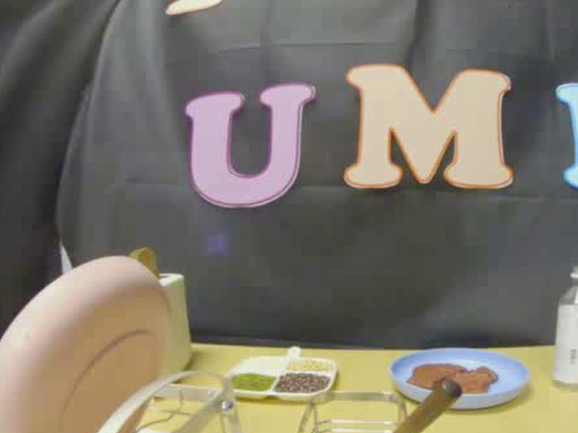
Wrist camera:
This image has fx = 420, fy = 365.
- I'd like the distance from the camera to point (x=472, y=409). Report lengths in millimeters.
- That's 445 mm.
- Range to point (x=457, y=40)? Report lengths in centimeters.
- The depth is 89.1 cm.
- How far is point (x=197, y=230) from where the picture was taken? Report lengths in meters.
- The depth is 0.969 m.
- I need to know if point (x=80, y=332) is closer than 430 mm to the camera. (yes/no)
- yes
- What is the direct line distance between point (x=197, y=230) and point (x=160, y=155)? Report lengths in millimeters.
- Close to 230 mm.
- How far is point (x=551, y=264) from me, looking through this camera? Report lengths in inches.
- The depth is 31.3 in.
